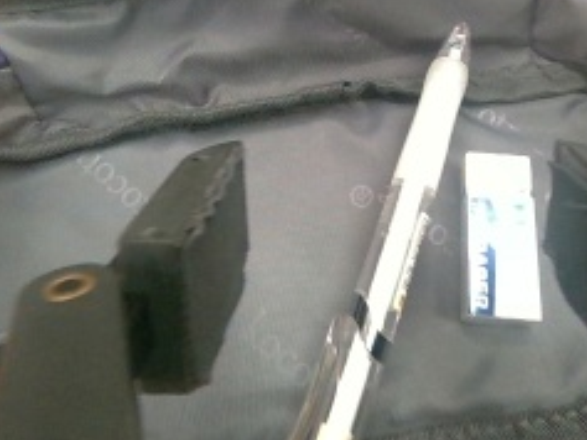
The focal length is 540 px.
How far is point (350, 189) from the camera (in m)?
0.149
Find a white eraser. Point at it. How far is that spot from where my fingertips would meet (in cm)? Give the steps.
Where the fingertips would meet: pixel (393, 179), depth ≈ 11.2 cm
White eraser: pixel (501, 233), depth ≈ 13.4 cm
Forward = object depth - fingertip depth = 13.4 - 11.2 = 2.2 cm
Right of the fingertips ≈ 2.9 cm
Down from the fingertips ≈ 1.5 cm
Total distance = √(forward² + right² + down²) = √(2.2² + 2.9² + 1.5²) = 3.9 cm
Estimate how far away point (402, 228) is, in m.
0.131
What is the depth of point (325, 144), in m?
0.154
